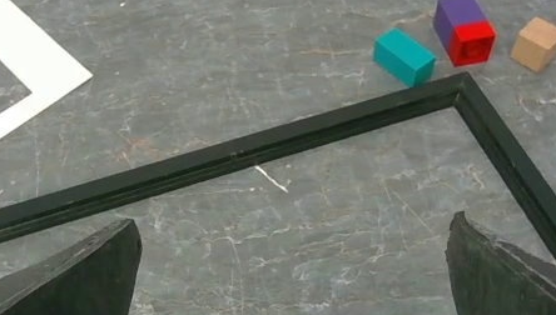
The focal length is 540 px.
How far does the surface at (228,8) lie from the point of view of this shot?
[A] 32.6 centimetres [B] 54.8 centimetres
[B] 54.8 centimetres
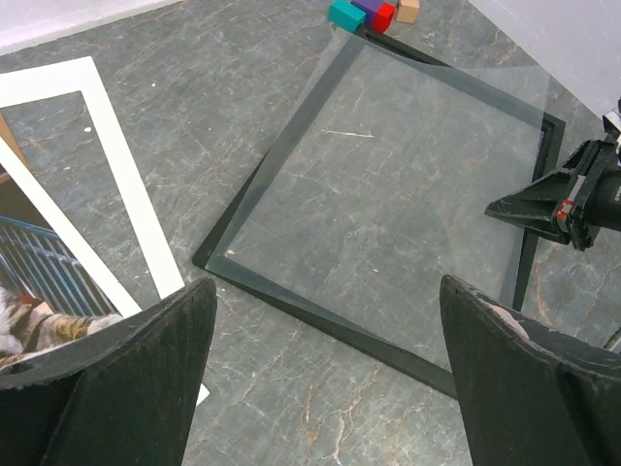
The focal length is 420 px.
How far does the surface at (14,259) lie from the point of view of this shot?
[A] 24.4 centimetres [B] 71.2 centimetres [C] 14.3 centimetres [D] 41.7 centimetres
[D] 41.7 centimetres
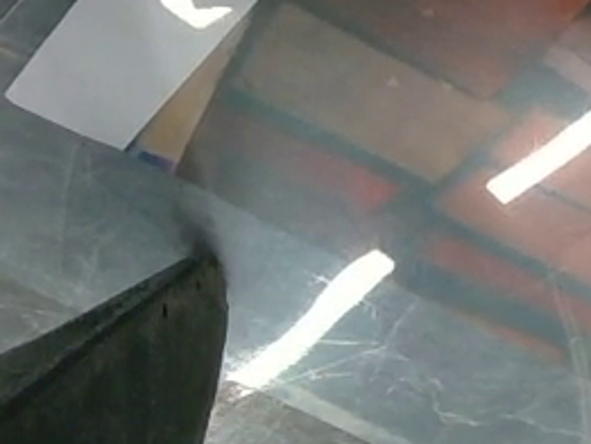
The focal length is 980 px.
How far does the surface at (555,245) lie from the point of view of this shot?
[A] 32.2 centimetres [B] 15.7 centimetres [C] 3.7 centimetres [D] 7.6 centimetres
[B] 15.7 centimetres
